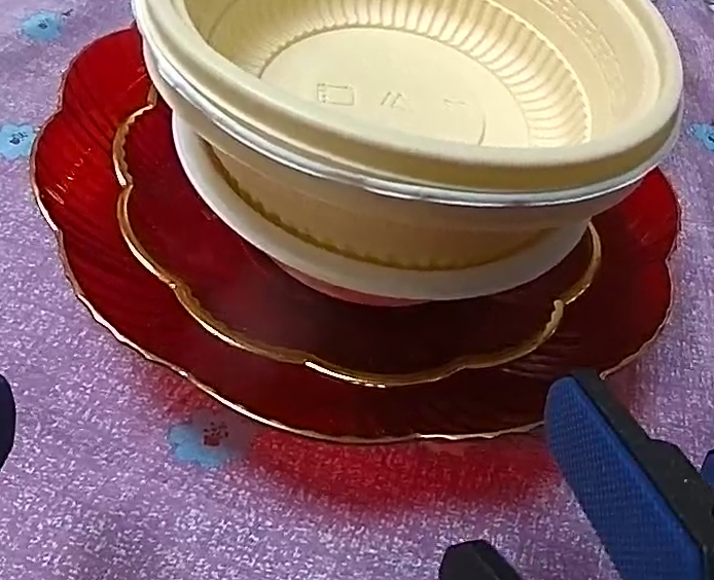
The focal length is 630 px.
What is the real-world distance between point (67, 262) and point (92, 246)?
14 mm

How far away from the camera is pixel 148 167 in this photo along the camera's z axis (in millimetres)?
187

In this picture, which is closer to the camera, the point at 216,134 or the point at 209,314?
the point at 216,134

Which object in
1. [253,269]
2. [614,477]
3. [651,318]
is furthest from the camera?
[253,269]

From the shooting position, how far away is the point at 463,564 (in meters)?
0.114

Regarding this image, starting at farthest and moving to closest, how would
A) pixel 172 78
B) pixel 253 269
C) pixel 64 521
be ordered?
pixel 253 269 → pixel 64 521 → pixel 172 78

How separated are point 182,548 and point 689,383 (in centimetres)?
17.3

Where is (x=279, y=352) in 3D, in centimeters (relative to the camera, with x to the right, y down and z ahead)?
(-1.9, 1.6, 15.6)

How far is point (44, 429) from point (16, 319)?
0.039m

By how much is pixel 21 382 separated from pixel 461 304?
0.129m

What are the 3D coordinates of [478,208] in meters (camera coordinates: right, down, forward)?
(0.022, -0.014, 0.112)

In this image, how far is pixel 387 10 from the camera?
0.675 feet

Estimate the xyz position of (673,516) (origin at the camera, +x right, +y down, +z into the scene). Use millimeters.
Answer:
(43, 32, 75)

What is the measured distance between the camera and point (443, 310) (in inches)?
7.27

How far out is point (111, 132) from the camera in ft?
0.616

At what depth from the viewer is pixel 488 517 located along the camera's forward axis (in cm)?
16.3

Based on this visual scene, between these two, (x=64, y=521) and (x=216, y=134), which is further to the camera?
(x=64, y=521)

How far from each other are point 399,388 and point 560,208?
0.202 ft

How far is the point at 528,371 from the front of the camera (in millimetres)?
160

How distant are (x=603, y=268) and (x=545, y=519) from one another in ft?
0.253

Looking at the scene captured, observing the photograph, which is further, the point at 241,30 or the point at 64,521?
the point at 241,30

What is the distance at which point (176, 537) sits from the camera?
0.146m

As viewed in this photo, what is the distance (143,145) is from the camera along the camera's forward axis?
0.190 meters
